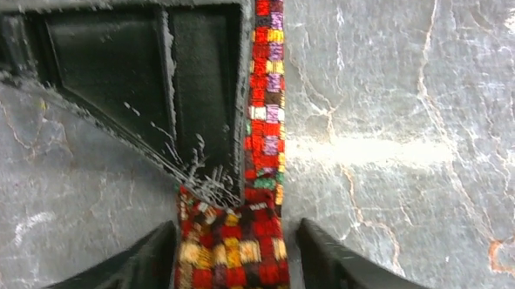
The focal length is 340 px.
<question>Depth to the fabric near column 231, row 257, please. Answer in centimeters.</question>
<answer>11.0</answer>
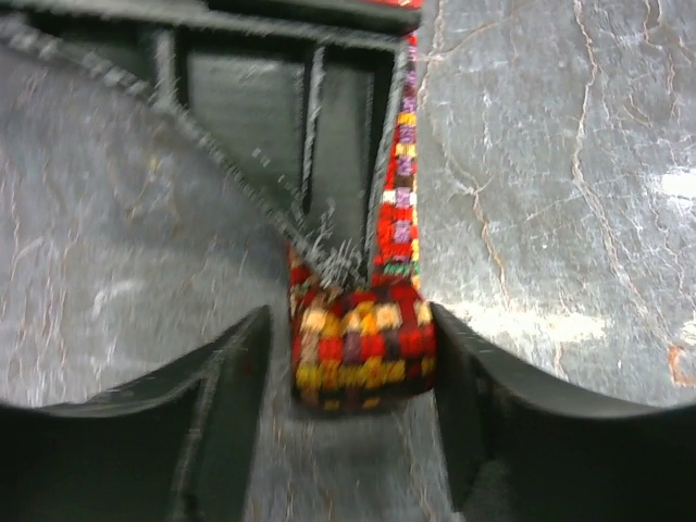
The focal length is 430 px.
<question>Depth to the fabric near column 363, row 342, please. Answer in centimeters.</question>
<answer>11.2</answer>
